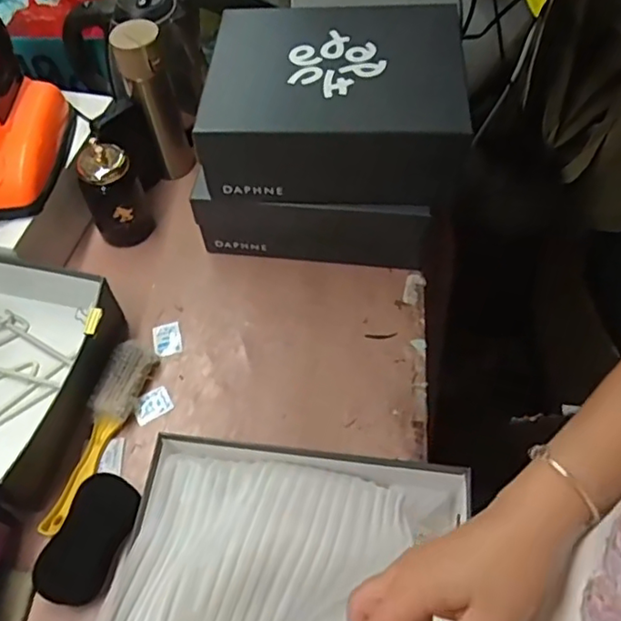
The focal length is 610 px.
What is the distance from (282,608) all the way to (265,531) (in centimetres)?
6.4

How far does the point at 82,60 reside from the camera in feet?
2.98

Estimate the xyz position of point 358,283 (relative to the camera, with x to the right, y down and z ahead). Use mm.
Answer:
(63, -37, 814)

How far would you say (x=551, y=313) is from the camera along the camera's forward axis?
1134mm

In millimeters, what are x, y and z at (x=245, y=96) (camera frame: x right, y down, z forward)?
(-71, -232, 648)

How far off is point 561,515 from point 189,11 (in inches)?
30.40

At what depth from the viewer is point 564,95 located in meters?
0.91

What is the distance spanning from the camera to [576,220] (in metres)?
0.99

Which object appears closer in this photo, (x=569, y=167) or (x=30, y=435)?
(x=30, y=435)

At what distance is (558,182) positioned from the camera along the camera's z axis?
93.8 centimetres

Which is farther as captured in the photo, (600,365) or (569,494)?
(600,365)

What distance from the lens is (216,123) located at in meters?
0.64

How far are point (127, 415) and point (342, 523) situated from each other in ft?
0.94

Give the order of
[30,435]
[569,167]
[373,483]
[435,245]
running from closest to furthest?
1. [373,483]
2. [30,435]
3. [569,167]
4. [435,245]

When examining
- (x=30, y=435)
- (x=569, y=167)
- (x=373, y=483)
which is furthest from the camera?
(x=569, y=167)

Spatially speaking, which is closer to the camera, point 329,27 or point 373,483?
point 373,483

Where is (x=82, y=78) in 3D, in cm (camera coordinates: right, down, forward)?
(-36.4, -37.0, 93.5)

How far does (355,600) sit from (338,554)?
151 mm

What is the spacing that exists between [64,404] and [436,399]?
81.3 centimetres

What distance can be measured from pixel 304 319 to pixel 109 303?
25.6 cm

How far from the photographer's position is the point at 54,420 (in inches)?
28.64

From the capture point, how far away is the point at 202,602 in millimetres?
511

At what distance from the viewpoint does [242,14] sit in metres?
0.75
